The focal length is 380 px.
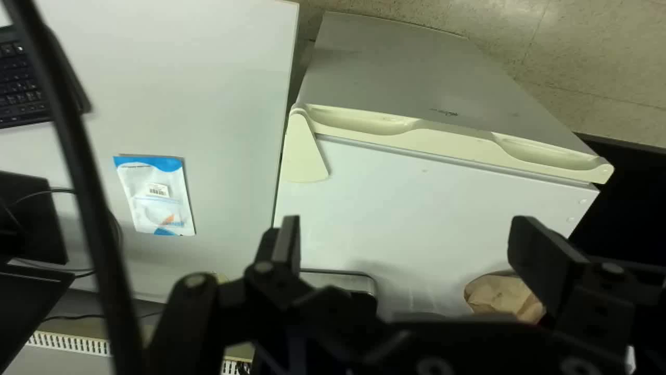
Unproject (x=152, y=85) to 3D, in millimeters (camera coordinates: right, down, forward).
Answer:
(-313, -179, 662)

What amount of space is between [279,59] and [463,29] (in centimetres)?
93.0

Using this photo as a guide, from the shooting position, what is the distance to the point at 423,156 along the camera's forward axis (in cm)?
56.6

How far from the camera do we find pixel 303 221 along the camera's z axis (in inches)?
25.33

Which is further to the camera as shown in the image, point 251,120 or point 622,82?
point 622,82

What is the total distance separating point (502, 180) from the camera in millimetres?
576

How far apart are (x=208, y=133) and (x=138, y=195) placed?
0.227 metres

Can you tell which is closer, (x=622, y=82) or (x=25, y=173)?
(x=25, y=173)

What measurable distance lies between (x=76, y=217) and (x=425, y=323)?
0.947 metres

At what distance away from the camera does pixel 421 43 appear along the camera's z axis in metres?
1.033

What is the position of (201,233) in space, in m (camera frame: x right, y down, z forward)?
(-0.294, 0.099, 0.851)

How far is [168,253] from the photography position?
2.925 feet

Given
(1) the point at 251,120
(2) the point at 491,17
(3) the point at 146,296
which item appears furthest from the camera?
(2) the point at 491,17

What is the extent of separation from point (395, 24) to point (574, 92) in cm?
73.3

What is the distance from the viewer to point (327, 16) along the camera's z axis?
44.81 inches

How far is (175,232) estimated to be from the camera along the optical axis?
2.793ft

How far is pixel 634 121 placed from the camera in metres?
1.465

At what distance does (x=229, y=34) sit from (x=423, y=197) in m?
0.401

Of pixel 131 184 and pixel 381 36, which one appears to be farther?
pixel 381 36

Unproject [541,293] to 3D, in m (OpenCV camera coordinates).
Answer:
(0.075, 0.038, 0.137)

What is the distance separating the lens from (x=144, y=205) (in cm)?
81.3

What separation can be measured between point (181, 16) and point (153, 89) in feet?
0.465

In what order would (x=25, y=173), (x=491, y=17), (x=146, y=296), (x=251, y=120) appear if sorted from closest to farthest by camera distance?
(x=251, y=120)
(x=25, y=173)
(x=146, y=296)
(x=491, y=17)
